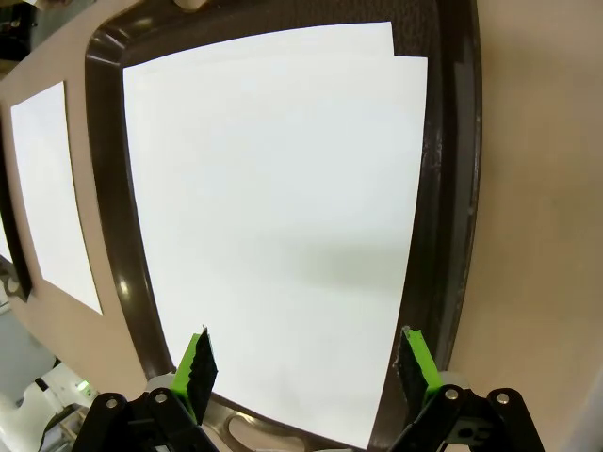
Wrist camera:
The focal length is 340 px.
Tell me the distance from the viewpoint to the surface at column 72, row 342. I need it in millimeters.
499mm
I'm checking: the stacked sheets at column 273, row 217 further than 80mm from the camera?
Yes
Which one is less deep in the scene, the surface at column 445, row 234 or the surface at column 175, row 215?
The surface at column 445, row 234
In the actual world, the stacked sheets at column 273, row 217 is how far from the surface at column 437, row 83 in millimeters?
123mm
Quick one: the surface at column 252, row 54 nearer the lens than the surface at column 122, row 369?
Yes
